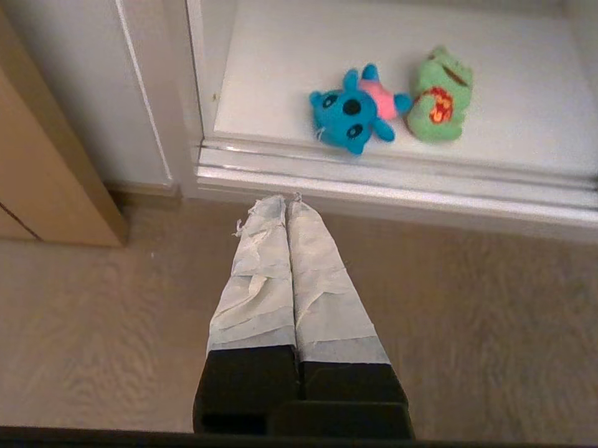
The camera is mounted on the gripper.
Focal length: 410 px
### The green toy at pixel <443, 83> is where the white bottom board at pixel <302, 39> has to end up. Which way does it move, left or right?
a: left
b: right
b: right

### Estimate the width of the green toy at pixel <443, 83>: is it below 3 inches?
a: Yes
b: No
b: No

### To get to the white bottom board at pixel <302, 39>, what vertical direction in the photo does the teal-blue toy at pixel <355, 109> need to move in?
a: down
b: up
b: up

